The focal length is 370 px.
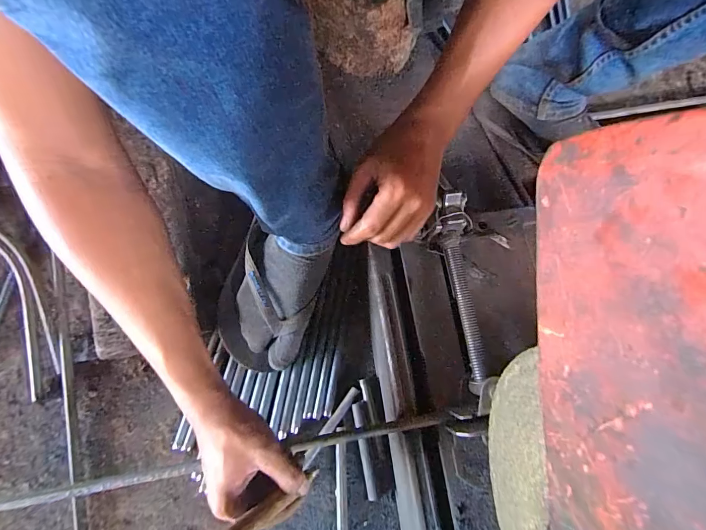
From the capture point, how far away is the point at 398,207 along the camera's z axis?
318mm

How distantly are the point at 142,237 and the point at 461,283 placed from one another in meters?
0.32

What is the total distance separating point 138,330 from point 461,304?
0.32m

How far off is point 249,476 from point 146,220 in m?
0.24

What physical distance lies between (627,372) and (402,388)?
13.05 inches

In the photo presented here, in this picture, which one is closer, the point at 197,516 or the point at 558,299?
the point at 558,299

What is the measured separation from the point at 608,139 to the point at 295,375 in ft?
1.40

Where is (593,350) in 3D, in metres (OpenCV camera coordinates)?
(0.069, 0.025, 0.106)

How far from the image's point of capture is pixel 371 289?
45.3cm

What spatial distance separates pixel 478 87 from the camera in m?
0.32

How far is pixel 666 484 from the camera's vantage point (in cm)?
8.7

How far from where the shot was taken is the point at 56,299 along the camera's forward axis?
1.560 feet

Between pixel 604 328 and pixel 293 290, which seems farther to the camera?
pixel 293 290

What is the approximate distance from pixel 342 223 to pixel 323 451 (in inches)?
11.22

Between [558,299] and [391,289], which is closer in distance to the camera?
[558,299]

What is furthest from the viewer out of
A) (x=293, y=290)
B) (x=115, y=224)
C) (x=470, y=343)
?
(x=293, y=290)

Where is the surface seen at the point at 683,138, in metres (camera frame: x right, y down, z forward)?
(0.073, -0.028, 0.081)

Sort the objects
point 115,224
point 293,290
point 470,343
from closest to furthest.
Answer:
point 115,224 < point 470,343 < point 293,290

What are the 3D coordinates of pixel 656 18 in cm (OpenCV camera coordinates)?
(30.8, -25.0, 37.3)

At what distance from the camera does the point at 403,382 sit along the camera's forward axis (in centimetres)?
41.1

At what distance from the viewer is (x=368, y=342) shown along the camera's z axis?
48.7 cm

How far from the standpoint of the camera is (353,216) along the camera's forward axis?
1.115ft

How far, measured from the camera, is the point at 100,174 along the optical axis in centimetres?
28.9
